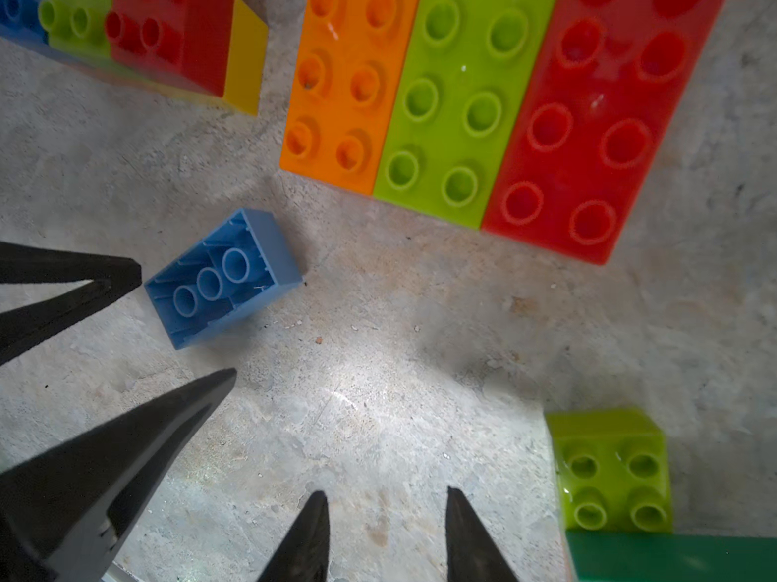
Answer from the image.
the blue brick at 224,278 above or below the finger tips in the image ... Above.
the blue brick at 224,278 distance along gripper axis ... 0.07 metres.
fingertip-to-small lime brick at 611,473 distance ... 0.08 metres.
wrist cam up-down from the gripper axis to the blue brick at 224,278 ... 0.04 metres up.
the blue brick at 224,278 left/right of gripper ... Left.
